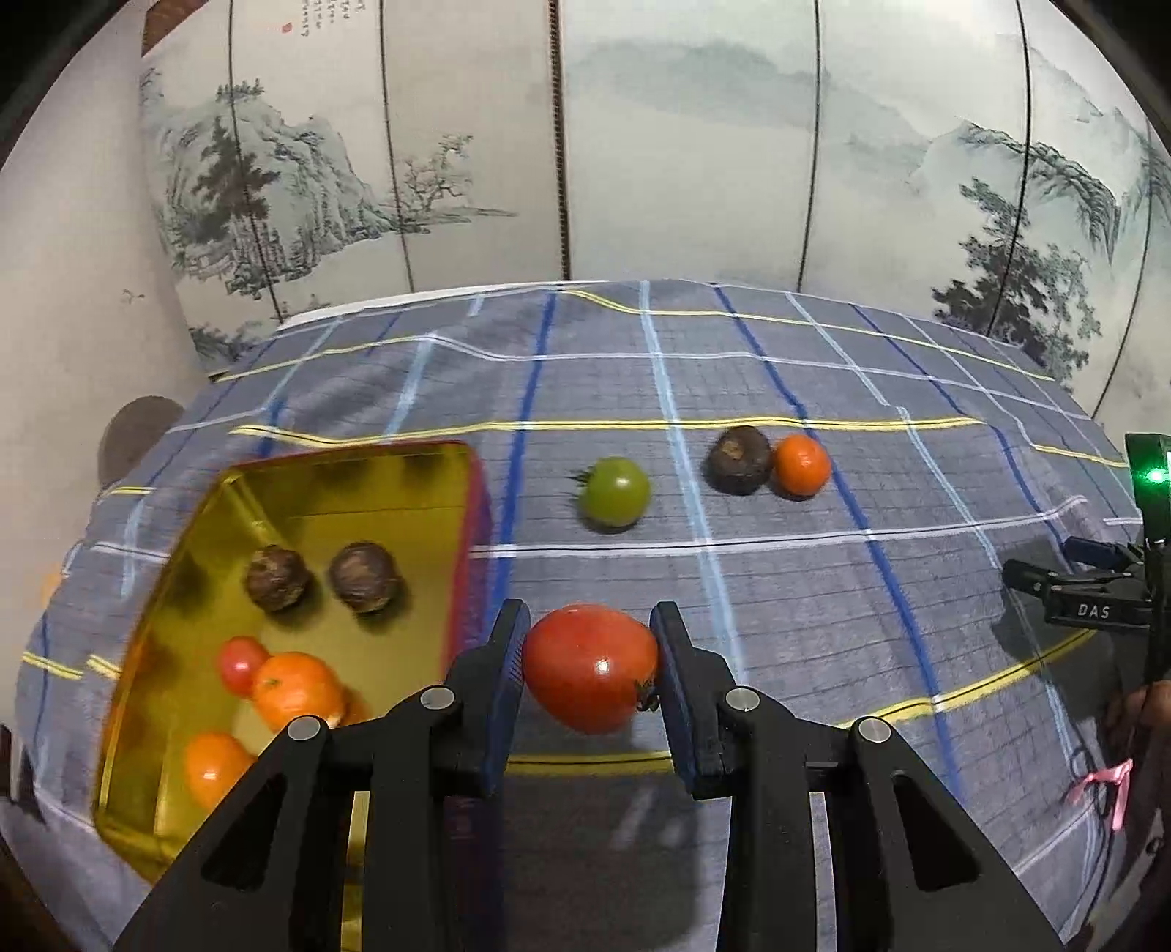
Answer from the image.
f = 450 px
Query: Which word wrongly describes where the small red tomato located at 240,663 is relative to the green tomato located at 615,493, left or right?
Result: Right
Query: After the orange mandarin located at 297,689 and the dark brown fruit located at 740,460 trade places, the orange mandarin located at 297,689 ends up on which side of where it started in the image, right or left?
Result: Right
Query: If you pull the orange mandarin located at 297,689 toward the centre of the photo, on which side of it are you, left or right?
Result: Right
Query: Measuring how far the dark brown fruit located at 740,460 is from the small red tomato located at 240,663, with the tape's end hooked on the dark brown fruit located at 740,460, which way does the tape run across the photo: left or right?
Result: Left
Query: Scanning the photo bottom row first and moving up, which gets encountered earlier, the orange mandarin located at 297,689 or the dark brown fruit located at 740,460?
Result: The orange mandarin
